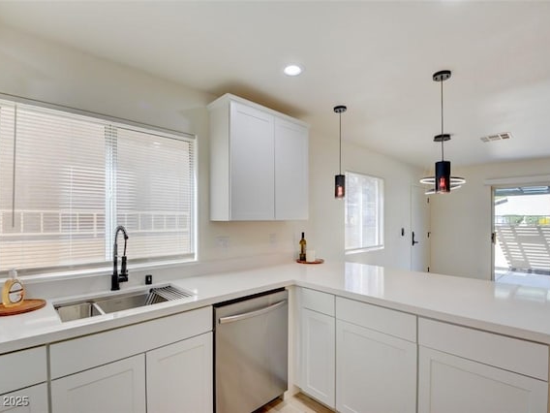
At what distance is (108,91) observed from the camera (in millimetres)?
1926

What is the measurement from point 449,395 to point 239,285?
4.35 feet

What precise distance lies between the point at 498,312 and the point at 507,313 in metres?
0.04

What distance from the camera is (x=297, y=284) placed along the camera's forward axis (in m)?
2.11

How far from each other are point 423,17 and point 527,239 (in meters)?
5.51

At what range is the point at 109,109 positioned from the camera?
192 centimetres

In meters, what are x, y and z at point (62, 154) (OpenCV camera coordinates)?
(-1.33, -0.32, 1.78)

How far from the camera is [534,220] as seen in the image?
4.94 meters

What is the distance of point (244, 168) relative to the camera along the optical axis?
225 cm

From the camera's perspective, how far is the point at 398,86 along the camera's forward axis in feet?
7.32

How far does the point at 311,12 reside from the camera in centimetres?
143

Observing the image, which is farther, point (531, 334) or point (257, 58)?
point (257, 58)

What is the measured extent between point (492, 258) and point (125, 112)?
6386 millimetres

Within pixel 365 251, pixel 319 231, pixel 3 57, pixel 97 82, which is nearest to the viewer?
pixel 3 57

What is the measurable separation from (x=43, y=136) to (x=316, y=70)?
1.81 meters

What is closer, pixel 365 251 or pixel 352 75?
pixel 352 75

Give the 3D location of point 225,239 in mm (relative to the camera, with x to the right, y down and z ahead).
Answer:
(-437, 296, 2469)

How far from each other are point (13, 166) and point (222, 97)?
4.50 ft

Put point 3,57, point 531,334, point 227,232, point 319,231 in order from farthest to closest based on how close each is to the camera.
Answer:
point 319,231
point 227,232
point 3,57
point 531,334

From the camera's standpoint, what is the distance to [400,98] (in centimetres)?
245

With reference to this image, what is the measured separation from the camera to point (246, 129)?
225 centimetres

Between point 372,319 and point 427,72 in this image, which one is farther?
point 427,72

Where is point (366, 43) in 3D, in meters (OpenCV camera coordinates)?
(0.56, -0.99, 1.67)
